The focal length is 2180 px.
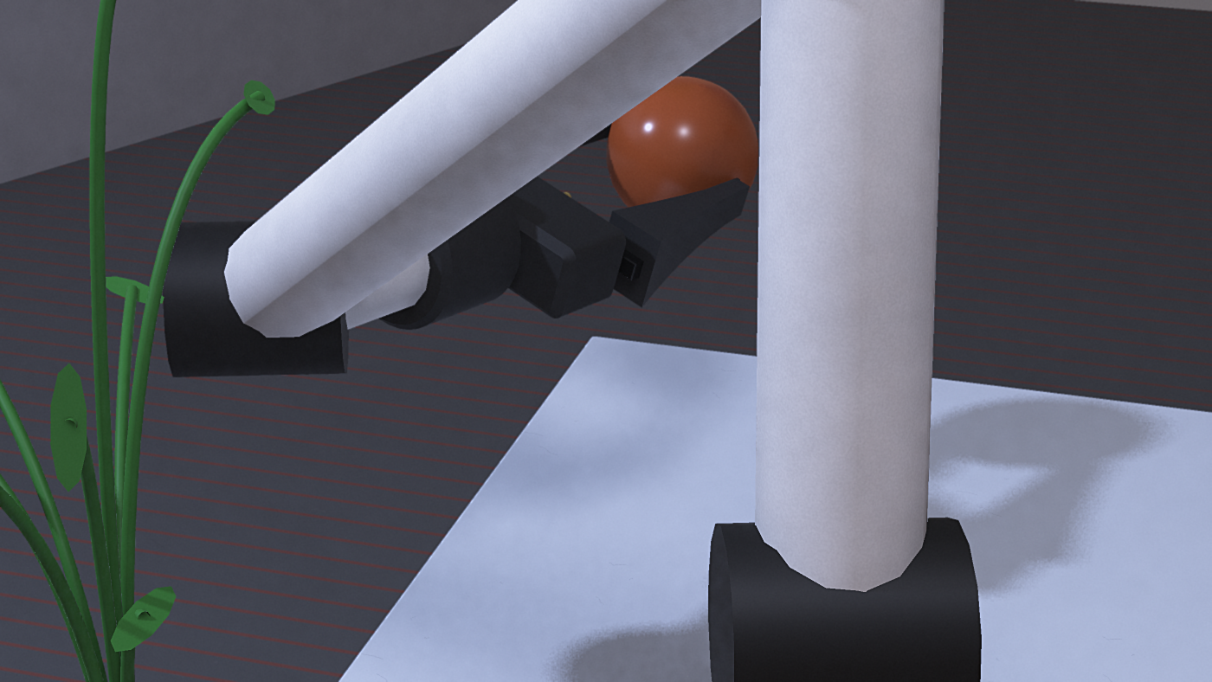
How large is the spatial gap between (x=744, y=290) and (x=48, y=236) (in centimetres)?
106.0

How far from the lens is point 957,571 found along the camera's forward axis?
1.886 ft

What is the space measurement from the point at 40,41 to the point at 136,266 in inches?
20.76

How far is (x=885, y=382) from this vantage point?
55.8 cm

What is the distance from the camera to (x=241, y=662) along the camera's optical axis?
2219 mm

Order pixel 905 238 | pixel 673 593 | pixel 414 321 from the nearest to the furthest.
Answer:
pixel 905 238 → pixel 414 321 → pixel 673 593

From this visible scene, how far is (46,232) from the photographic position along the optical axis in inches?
130.72

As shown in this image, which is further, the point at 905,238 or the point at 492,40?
the point at 492,40

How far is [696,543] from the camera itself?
1.025m

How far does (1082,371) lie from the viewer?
9.456 ft

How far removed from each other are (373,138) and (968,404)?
0.535 meters

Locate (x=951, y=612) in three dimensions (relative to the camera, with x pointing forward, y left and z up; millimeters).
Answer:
(570, -90, -71)

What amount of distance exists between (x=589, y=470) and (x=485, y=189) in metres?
0.419

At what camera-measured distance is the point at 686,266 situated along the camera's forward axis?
3213mm

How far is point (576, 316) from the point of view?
9.972 ft

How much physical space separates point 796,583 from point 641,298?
372 mm

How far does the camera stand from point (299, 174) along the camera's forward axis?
356.8cm

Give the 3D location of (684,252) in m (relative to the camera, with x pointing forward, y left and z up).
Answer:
(0.962, -0.035, 0.039)

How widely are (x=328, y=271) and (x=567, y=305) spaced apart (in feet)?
0.550

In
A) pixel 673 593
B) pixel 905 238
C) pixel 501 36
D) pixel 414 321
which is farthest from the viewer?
pixel 673 593

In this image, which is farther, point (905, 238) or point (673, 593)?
point (673, 593)

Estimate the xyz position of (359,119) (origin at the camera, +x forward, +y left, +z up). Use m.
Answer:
(3.830, 0.432, 0.388)
